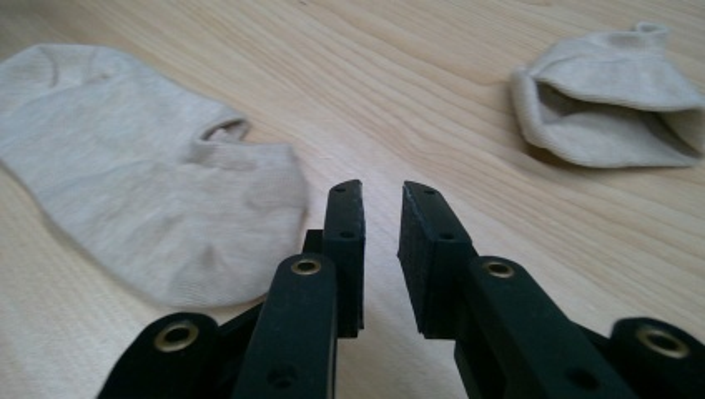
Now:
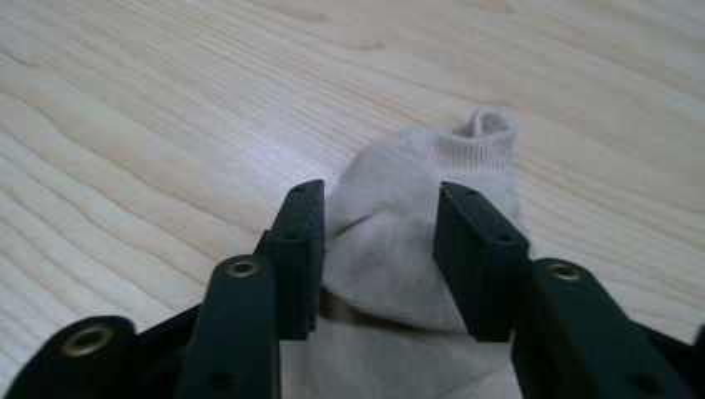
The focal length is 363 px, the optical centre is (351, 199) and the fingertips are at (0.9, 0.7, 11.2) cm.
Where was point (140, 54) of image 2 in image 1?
out of view
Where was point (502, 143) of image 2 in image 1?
[660, 37]
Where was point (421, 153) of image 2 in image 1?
[597, 45]
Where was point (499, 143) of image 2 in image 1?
[657, 37]
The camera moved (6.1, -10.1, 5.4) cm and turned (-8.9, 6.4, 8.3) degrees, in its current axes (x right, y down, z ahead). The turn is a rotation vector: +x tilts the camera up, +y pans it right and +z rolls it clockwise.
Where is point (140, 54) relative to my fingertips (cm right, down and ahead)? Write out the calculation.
Same point in image 1: out of view, so can't triangulate
Depth by eye ~ 16.0 cm
Right of the camera = (x - centre x) * depth / focal length = (140 - 351) * 16.0 / 363 = -9.3 cm
Down from the camera = (y - centre y) * depth / focal length = (54 - 199) * 16.0 / 363 = -6.4 cm
From the fingertips = (right, down, depth) - fingertips = (-9.3, -6.4, 16.0) - (0.9, 0.7, 11.2) = (-10.2, -7.1, 4.8) cm
Between the fingers? no
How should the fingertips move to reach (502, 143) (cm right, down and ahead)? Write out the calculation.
Same point in image 1: (660, 37)
Lens distortion: small
Corrected for the turn = (660, 37) rotated by (8.9, -6.4, -8.3) degrees = (590, -61)
Shift in y = -61 - 143 = -204 px
Pixels from centre = -61 - 199 = -260 px
Depth = (focal length * move down - pixels from centre * move ahead) / shift = (363 * (-10.1) - (-260) * 5.4) / (-204) = (-3666.3 - (-1404)) / (-204) = -2262.3 / (-204) = 11.1 cm
Right of the camera = (x - centre x) * depth / focal length = (502 - 351) * 11.1 / 363 = 4.6 cm
Down from the camera = (y - centre y) * depth / focal length = (143 - 199) * 11.1 / 363 = -1.7 cm
From the fingertips = (right, down, depth) - fingertips = (4.6, -1.7, 11.1) - (0.9, 0.7, 11.2) = (3.7, -2.4, -0.1) cm
Between the fingers? no
